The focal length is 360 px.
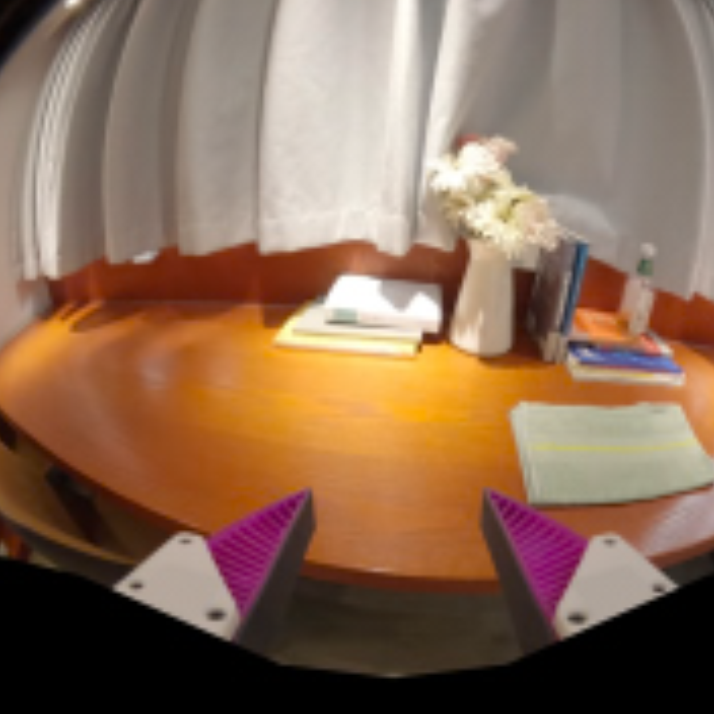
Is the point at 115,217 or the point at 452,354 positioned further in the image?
the point at 115,217

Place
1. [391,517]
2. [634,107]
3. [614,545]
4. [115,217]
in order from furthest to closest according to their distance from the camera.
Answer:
[115,217], [634,107], [391,517], [614,545]

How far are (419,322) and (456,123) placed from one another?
372mm

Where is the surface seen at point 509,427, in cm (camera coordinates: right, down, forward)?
(21.6, 10.3, 46.9)

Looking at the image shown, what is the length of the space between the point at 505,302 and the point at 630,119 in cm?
55.4

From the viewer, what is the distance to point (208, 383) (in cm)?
59.9

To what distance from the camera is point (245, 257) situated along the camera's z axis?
33.59 inches

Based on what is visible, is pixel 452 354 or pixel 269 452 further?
pixel 452 354

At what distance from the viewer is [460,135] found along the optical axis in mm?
508

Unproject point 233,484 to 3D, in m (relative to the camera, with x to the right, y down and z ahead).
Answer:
(-0.159, 0.159, 0.409)

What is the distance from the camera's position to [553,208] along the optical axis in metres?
0.61

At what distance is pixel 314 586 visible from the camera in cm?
96.9

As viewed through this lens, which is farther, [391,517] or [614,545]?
[391,517]

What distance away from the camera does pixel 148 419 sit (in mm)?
514

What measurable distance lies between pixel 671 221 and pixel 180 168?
1.06 metres

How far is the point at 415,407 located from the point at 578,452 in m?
0.25

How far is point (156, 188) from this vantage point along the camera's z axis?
0.74m

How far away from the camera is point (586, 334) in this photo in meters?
0.60

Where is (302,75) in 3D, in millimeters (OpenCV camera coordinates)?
(-119, -519, 493)

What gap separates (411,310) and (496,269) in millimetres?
180

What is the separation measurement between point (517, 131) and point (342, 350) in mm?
573

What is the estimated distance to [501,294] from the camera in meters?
0.60

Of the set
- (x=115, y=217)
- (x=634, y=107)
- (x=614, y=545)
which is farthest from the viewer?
(x=115, y=217)
